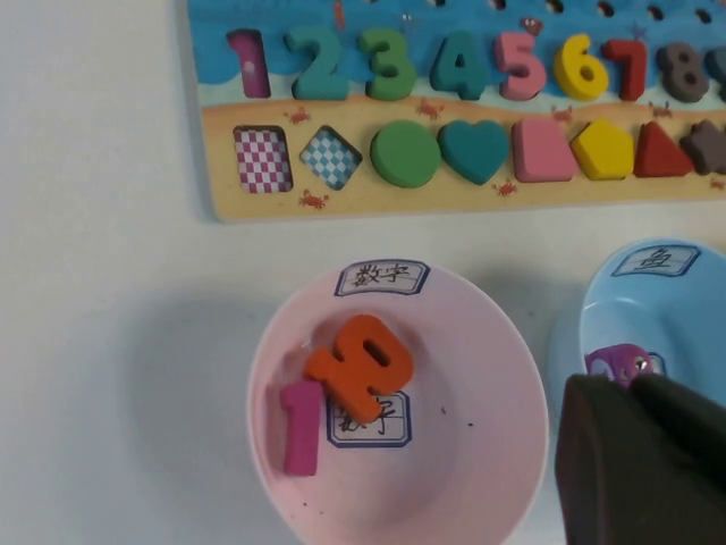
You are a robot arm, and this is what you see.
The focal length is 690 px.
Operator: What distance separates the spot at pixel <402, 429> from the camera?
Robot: 11.8 inches
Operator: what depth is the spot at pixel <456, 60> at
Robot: 15.1 inches
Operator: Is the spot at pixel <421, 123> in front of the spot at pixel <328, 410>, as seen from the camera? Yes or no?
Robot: no
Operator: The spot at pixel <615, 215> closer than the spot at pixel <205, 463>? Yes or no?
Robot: no
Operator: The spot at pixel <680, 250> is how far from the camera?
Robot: 12.7 inches
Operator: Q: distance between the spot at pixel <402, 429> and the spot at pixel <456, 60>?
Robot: 8.1 inches
